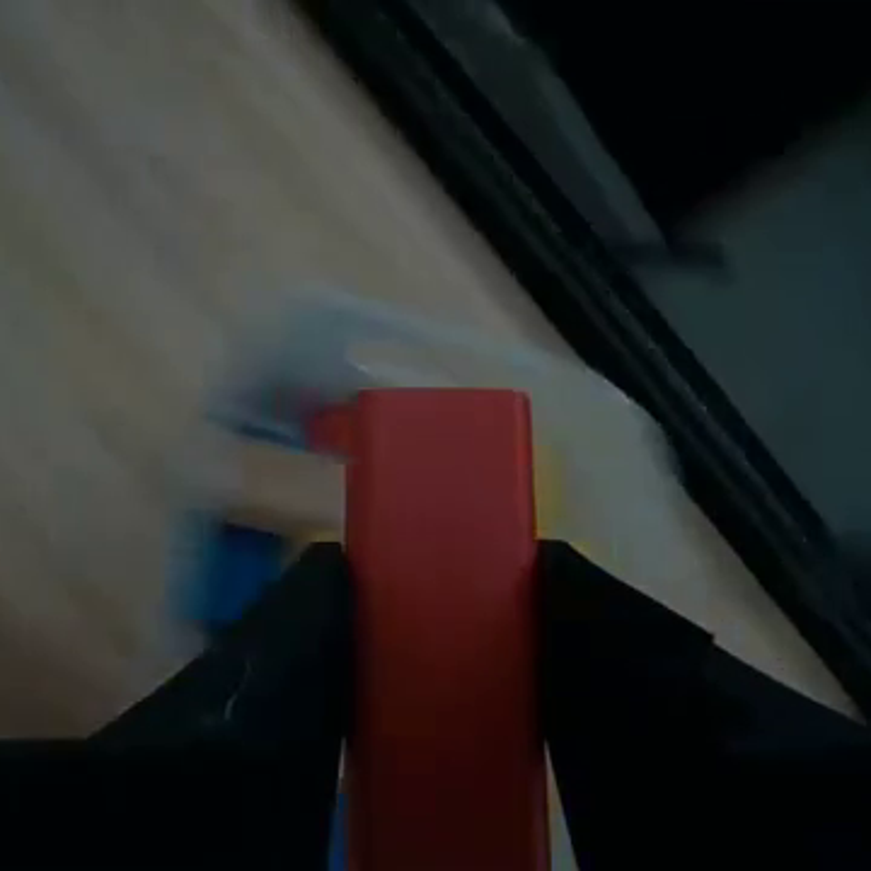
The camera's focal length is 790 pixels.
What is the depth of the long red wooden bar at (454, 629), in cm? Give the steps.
Real span: about 2.1 cm
Edge pixels: (355, 635), (533, 626)
Apparent span = sqrt((533 - 355)^2 + (635 - 626)^2) = 178 px
Distance = focal length * real span / apparent span = 790 * 2.1 / 178 = 9.3 cm
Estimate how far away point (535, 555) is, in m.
0.094
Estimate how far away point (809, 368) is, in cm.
159.1
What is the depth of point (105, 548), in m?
0.252
